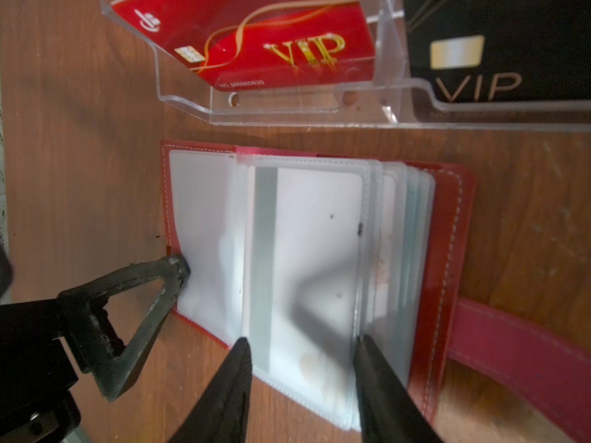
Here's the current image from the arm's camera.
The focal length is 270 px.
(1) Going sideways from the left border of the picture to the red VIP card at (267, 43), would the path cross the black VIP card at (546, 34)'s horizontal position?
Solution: No
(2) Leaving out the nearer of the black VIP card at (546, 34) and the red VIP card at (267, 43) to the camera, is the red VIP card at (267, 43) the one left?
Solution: Yes
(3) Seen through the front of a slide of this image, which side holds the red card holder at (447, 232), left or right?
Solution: Right
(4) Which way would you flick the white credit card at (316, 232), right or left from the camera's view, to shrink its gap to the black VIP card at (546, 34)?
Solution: Right
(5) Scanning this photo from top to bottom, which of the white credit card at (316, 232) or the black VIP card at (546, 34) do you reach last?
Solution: The white credit card
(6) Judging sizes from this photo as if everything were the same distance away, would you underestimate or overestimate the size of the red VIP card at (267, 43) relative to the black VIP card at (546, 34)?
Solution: Underestimate
